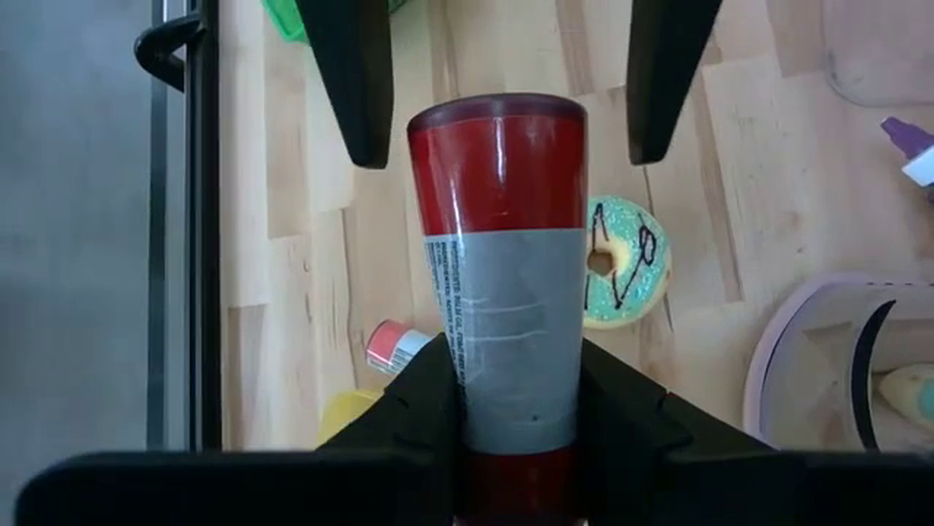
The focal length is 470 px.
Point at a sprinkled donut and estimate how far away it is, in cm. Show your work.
Pixel: (625, 262)
Opposite edges: (626, 324), (631, 202)
Span in the image = √((631 − 626)² + (324 − 202)²) = 122 px
Physical span ≈ 7.4 cm
Depth = focal length × physical span ÷ span in the image = 470 × 7.4 ÷ 122 = 28.5 cm
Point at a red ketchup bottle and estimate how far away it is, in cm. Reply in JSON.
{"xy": [498, 263], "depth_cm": 7.7}
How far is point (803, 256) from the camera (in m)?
0.28
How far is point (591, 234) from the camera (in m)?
0.30
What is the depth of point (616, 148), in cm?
32.2
